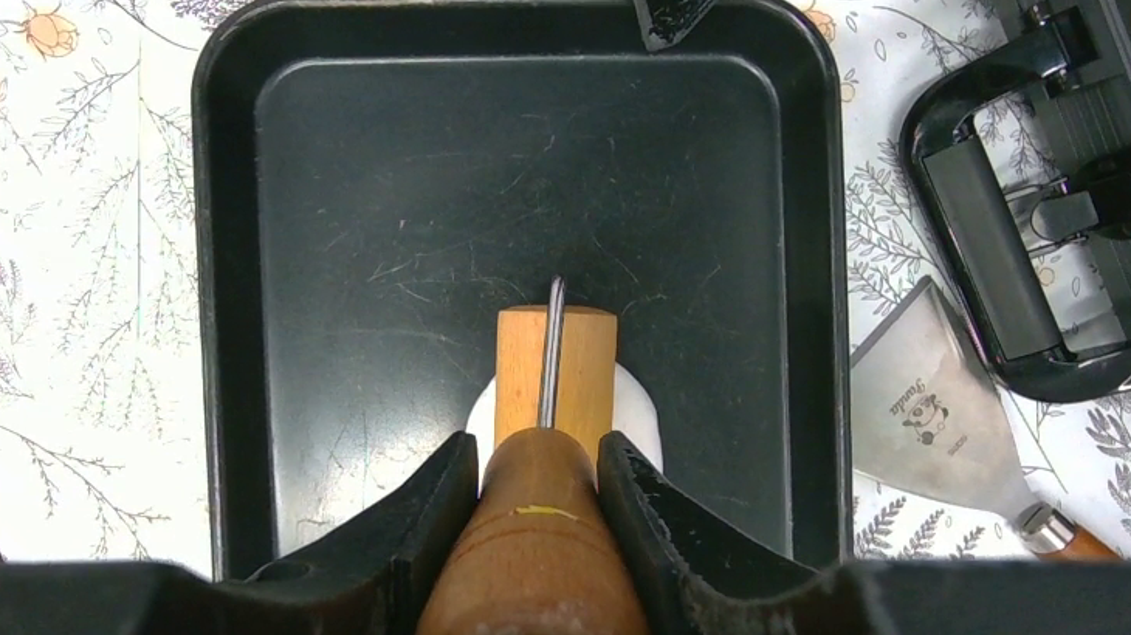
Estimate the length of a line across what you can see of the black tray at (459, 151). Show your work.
Actual size ≈ 24.2 cm
Edge pixels: (202, 287), (842, 274)
Size in the image = √((842 − 202)² + (287 − 274)²) = 640 px
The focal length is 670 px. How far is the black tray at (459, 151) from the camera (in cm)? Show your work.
Depth = focal length × actual size ÷ size in the image = 670 × 24.2 ÷ 640 = 25.3 cm
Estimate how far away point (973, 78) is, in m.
0.25
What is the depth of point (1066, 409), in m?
0.29
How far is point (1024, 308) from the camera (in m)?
0.26
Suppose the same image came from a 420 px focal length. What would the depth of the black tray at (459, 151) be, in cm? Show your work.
Depth = focal length × actual size ÷ size in the image = 420 × 24.2 ÷ 640 = 15.9 cm
